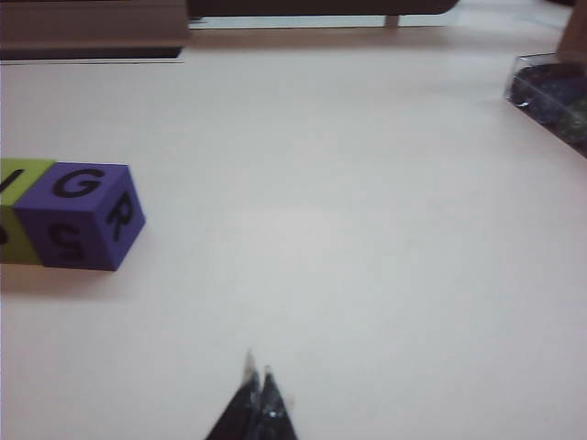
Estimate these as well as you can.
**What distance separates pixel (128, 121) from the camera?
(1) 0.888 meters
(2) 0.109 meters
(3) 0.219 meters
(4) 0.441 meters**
4

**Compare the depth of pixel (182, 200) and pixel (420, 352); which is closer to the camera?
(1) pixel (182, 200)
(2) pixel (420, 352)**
2

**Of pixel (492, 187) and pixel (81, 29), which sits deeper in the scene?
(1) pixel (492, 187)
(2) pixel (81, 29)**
2

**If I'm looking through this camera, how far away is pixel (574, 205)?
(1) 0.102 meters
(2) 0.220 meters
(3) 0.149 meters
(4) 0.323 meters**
4

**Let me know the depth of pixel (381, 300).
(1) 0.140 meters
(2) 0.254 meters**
2

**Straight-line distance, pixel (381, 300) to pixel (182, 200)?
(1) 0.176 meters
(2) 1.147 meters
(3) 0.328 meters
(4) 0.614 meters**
1

